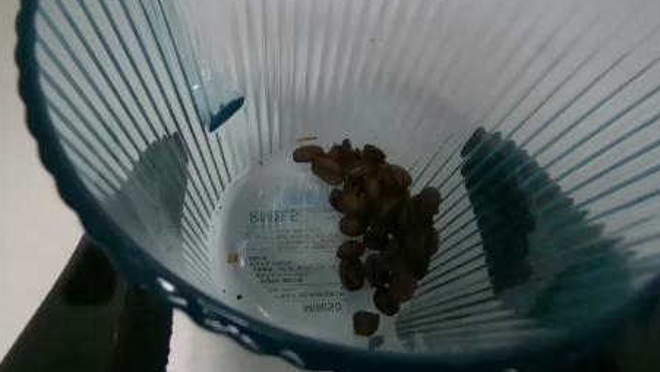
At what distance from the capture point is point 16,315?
14.9 centimetres

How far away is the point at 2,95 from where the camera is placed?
18.0 centimetres

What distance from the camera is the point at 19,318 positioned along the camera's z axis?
0.149 m

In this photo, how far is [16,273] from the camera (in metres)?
0.154

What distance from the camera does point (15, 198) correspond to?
0.164m

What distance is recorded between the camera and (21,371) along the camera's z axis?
0.209ft
